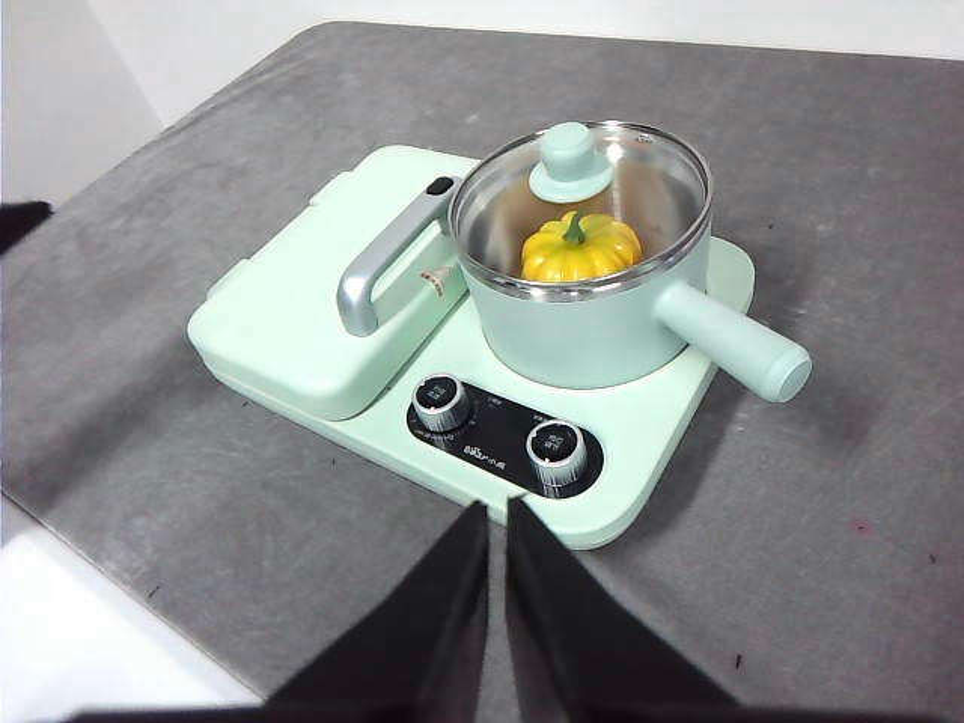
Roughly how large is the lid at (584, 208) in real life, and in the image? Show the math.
Physical span ≈ 15.4 cm
Edges: (457, 243), (709, 174)
Span in pixels = √((709 − 457)² + (243 − 174)²) = 261 px
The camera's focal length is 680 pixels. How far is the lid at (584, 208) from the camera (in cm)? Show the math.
Depth = focal length × physical span ÷ span in pixels = 680 × 15.4 ÷ 261 = 40.1 cm
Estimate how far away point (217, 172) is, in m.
0.82
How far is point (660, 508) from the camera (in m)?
0.42
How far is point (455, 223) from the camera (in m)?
0.42
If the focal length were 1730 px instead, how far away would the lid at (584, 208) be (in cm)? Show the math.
Depth = focal length × physical span ÷ span in pixels = 1730 × 15.4 ÷ 261 = 102.1 cm
